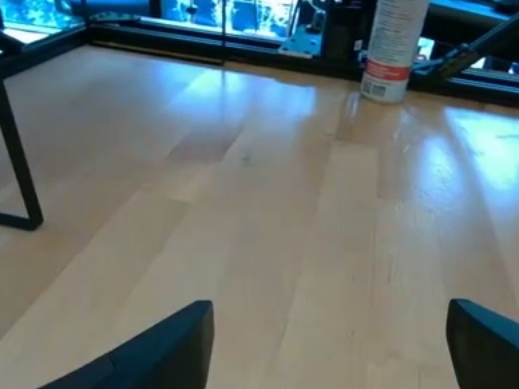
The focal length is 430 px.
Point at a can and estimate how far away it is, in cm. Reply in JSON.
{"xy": [383, 88], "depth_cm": 53.5}
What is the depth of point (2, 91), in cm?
23.9
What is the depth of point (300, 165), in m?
0.399
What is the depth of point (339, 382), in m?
0.222
